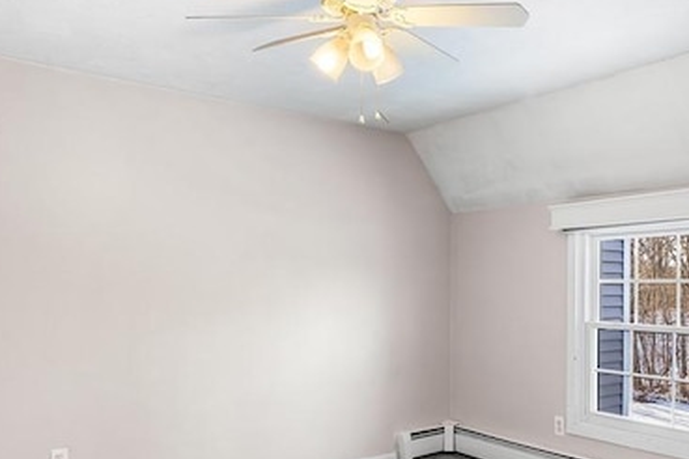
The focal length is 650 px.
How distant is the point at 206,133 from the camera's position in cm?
418

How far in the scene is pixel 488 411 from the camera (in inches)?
187

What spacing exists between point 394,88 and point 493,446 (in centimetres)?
259

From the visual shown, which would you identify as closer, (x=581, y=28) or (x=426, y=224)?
(x=581, y=28)

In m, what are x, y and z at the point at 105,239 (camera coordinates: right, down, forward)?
(-1.29, 0.07, 3.83)

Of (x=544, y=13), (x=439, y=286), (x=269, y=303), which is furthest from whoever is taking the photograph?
(x=439, y=286)

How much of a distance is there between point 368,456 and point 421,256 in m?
1.53

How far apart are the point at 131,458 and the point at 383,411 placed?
1728mm

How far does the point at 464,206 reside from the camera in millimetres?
5050

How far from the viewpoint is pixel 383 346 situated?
4746mm

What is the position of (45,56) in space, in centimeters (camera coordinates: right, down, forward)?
(-147, -85, 361)

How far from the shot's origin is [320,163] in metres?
4.58

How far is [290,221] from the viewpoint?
4.43 m

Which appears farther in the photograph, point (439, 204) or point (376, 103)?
point (439, 204)

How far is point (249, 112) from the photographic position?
4331mm

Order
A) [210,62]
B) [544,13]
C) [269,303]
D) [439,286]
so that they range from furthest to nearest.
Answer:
[439,286]
[269,303]
[210,62]
[544,13]

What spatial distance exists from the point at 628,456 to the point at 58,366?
3.28m

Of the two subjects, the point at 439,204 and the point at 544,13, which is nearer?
the point at 544,13

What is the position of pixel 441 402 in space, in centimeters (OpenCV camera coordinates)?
(77, 136, 503)

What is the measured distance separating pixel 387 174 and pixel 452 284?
104 centimetres

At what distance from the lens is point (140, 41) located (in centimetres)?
331

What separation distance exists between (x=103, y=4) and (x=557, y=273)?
9.99 ft

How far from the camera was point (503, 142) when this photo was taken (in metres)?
4.32
